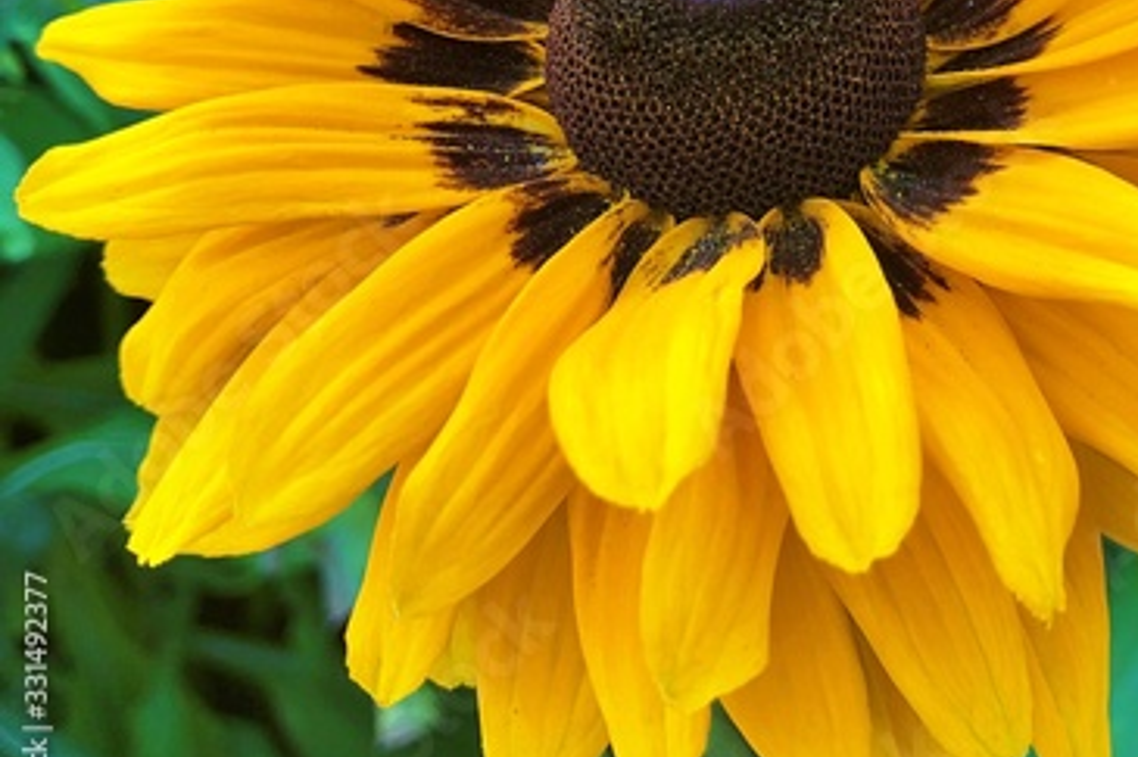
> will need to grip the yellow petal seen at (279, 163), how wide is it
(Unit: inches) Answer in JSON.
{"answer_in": 0.3}
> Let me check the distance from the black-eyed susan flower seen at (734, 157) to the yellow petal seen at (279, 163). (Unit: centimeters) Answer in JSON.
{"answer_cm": 2.7}
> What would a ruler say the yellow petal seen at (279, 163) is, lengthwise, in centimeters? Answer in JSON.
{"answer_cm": 3.1}
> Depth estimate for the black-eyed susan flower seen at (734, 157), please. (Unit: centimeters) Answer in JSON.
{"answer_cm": 16.8}
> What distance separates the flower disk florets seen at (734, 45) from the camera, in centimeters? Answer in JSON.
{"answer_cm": 16.6}
